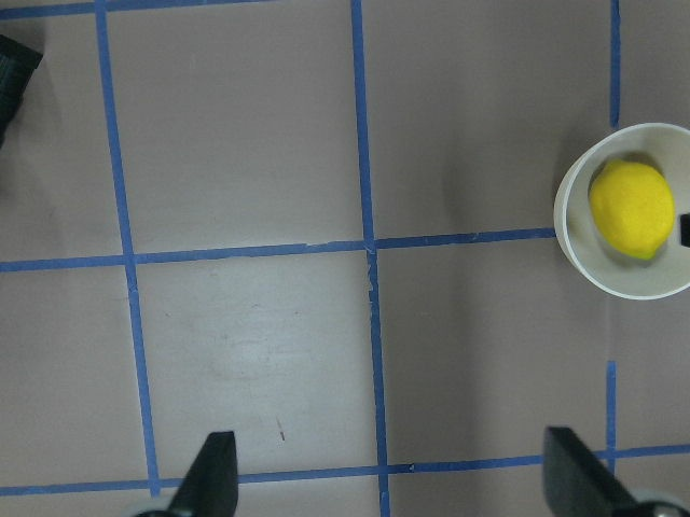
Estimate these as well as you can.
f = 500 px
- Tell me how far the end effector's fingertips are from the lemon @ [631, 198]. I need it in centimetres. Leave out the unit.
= 38.4
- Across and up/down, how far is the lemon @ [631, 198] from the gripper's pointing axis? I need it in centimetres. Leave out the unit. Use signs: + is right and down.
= (23.5, -8.0)
